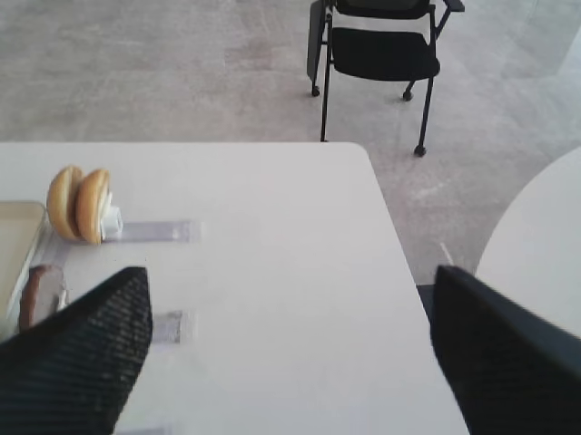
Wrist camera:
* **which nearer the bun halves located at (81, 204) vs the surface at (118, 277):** surface at (118, 277)
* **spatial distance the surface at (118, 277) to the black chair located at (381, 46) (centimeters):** 204
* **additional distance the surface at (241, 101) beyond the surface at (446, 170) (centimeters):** 33
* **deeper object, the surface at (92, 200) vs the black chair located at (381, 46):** black chair located at (381, 46)
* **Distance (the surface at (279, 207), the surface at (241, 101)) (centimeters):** 183
